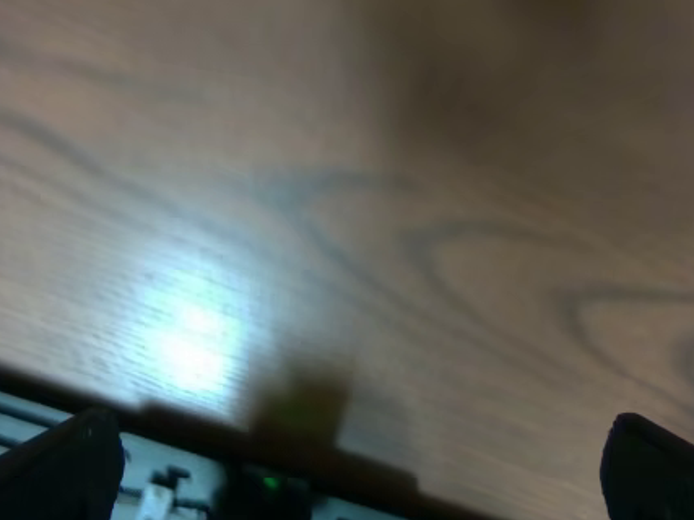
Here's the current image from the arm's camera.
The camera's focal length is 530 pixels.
Operator: What is the true 3D distance from pixel [137, 501] to pixel [574, 333] in millimetres? Answer in JSON.
Robot: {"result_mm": 296}
Operator: How far does pixel [371, 382] sit from pixel [397, 236] in millimetres? Answer in JSON.
Robot: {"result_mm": 98}
Operator: What's the range from the camera to pixel [397, 236] in millimetres? Answer in JSON.
Robot: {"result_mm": 336}
